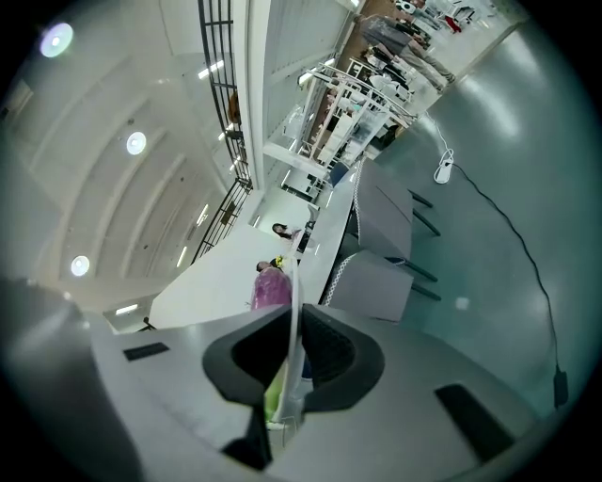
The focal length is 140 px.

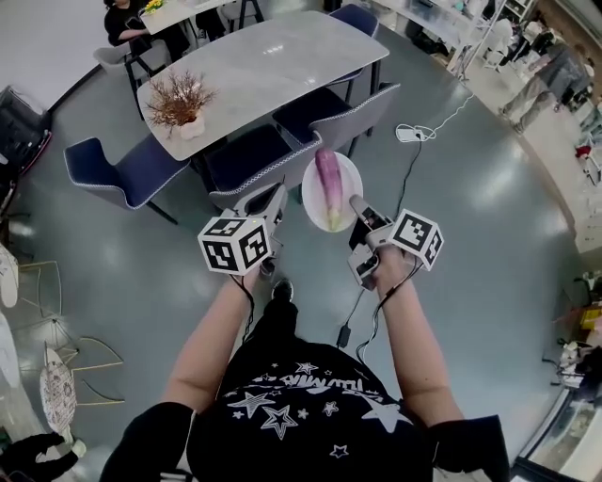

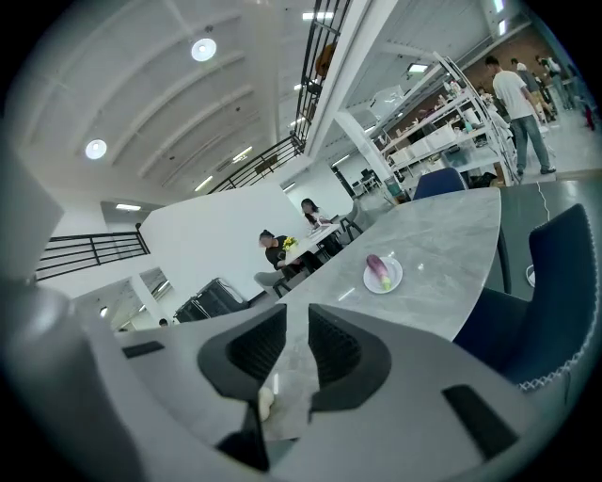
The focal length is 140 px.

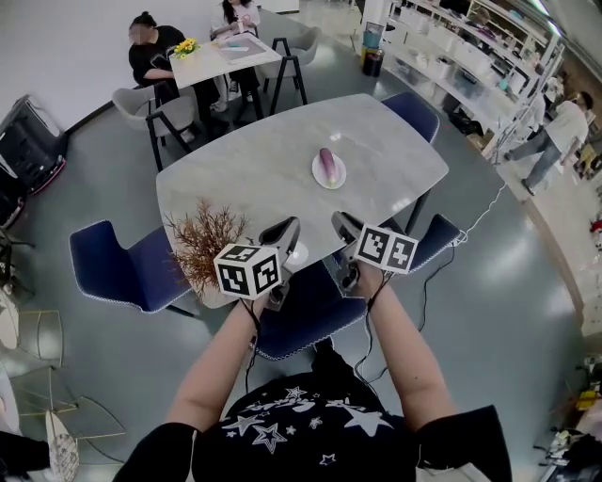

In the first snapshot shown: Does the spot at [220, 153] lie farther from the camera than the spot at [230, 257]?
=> yes
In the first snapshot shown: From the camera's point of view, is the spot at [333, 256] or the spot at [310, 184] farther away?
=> That's the spot at [310, 184].
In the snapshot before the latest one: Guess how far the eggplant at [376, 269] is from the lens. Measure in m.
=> Around 0.43 m.
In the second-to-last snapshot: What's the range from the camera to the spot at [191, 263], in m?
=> Its depth is about 3.23 m.
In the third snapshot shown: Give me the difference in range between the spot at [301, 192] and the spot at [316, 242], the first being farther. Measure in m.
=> Something like 4.41 m.
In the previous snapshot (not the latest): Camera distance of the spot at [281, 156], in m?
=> Estimated at 5.35 m.
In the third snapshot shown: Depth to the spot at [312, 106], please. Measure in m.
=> About 3.21 m from the camera.
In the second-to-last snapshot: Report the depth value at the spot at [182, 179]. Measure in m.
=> The spot at [182, 179] sits about 5.87 m away.
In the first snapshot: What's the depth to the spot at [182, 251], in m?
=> That's 6.84 m.
